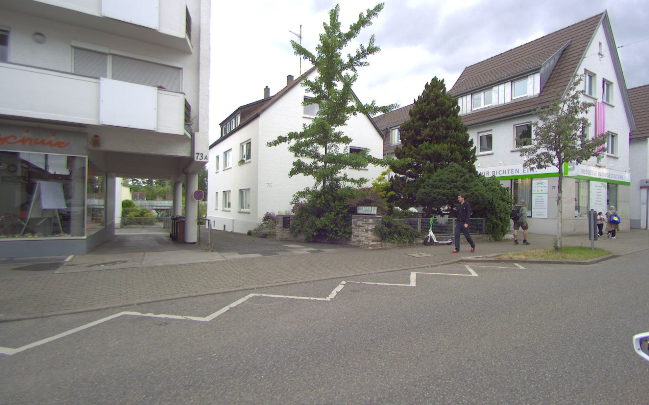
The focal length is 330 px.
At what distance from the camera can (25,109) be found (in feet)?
25.8

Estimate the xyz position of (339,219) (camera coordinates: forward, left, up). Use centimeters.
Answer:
(1261, -48, -52)

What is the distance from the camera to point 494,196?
1474cm

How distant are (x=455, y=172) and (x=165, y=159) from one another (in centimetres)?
1313

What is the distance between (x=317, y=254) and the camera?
30.7 feet

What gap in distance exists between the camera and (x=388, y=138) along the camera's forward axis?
104ft

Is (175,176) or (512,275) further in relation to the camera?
(175,176)

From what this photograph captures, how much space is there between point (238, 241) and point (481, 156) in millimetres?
16487

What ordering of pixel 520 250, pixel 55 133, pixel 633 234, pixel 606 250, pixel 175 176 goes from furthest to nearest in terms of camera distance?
1. pixel 633 234
2. pixel 175 176
3. pixel 606 250
4. pixel 520 250
5. pixel 55 133

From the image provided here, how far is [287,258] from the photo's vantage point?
8.90m

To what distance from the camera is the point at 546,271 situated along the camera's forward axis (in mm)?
7889

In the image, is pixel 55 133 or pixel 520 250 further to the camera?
pixel 520 250

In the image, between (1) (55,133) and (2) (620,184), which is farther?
(2) (620,184)

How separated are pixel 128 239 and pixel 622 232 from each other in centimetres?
2554

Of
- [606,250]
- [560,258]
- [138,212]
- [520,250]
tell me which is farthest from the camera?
[138,212]

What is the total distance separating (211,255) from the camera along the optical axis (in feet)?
29.3

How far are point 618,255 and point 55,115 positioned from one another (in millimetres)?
16859

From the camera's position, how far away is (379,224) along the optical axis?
37.5ft

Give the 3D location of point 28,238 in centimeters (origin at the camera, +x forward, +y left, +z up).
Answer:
(879, 789, -86)

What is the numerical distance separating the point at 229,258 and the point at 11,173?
34.7 feet

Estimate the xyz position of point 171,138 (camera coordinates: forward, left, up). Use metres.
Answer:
(10.58, 4.93, 2.03)

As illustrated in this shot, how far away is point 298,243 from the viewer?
11799 millimetres

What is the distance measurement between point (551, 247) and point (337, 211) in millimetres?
7345
